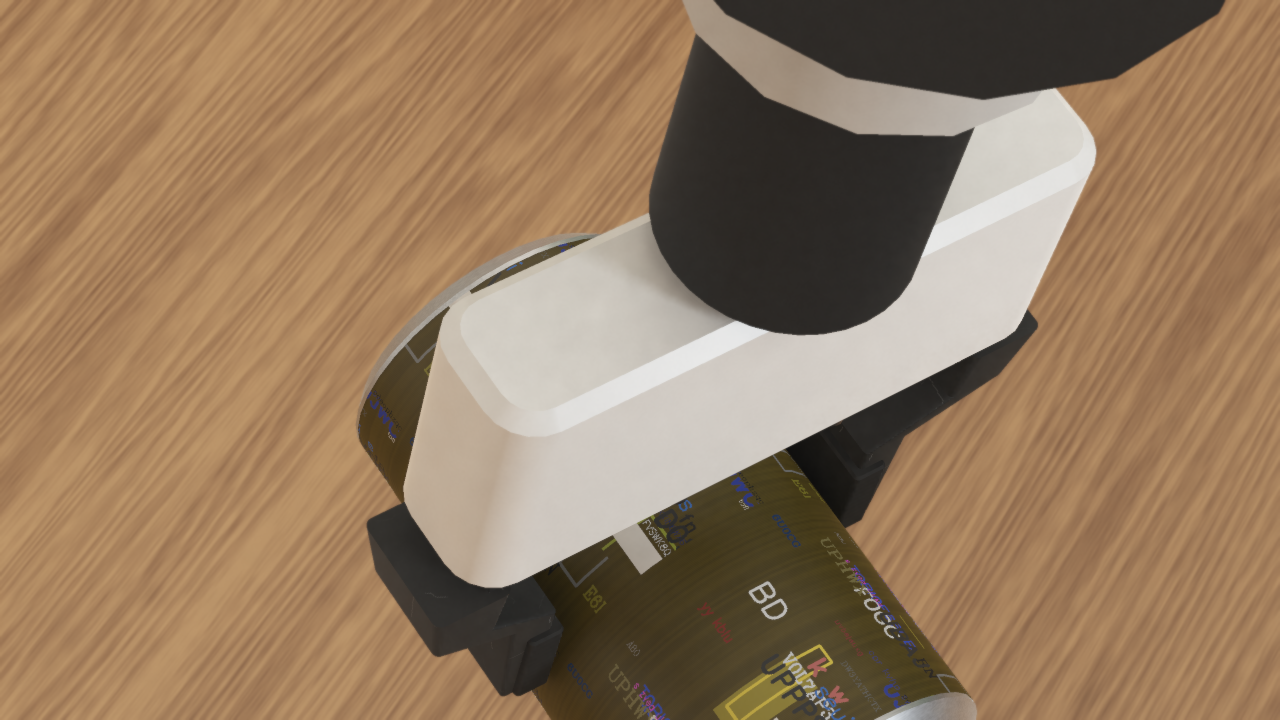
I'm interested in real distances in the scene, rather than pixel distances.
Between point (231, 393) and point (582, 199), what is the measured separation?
0.689ft

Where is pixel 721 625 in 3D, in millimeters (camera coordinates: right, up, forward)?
(15, -48, 676)

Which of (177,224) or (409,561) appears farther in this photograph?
(177,224)

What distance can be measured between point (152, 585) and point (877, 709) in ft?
3.60

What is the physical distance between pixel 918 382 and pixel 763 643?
0.06 metres

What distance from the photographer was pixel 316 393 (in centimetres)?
180.7

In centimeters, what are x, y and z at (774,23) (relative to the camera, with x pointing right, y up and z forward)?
(1.8, 4.5, 50.4)

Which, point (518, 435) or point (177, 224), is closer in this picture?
point (518, 435)

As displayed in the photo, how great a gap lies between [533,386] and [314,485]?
1.18 metres

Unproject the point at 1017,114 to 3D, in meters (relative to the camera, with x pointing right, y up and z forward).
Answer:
(0.064, 0.042, 0.642)

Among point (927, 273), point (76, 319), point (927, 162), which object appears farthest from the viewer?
point (76, 319)

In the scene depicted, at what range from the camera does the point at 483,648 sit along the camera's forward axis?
0.69m

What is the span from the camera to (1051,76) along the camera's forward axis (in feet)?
1.64

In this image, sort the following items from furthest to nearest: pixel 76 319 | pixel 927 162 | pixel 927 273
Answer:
pixel 76 319, pixel 927 273, pixel 927 162

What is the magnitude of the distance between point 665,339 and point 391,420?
4.75 inches

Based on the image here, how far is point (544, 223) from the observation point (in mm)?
1879

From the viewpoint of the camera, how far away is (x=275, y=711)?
1688 millimetres

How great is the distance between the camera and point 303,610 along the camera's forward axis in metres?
1.72

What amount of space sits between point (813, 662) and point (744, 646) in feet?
0.04

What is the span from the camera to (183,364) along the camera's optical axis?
181.8 centimetres

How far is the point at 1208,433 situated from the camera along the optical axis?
5.892ft

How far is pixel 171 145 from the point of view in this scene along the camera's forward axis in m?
1.91
